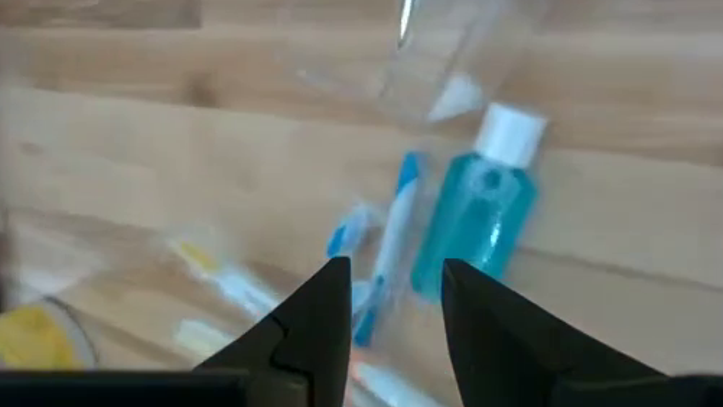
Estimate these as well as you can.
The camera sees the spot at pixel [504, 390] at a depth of 7.1 centimeters.
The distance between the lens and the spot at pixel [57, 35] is 31.7 centimeters.
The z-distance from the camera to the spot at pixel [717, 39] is 15.6 centimeters.
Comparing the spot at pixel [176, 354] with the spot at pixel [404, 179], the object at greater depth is the spot at pixel [176, 354].
